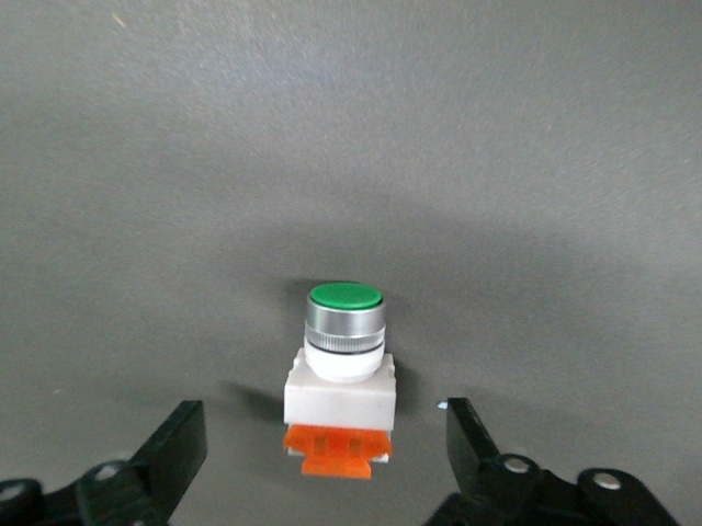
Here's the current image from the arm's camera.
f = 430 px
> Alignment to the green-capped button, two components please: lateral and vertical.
right: 0.7 cm, up: 5.5 cm
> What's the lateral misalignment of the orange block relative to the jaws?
right: 0.5 cm
